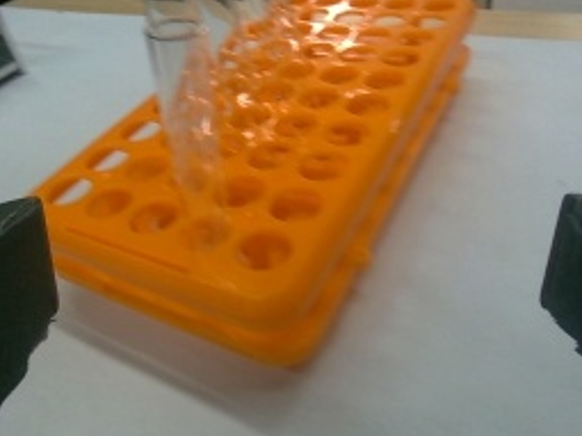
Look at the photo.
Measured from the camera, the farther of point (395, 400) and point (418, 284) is point (418, 284).
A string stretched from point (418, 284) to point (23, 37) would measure 477 mm.
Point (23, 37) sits 484 mm from the camera.
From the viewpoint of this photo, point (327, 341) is 183 mm away.
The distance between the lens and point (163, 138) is 211 mm.
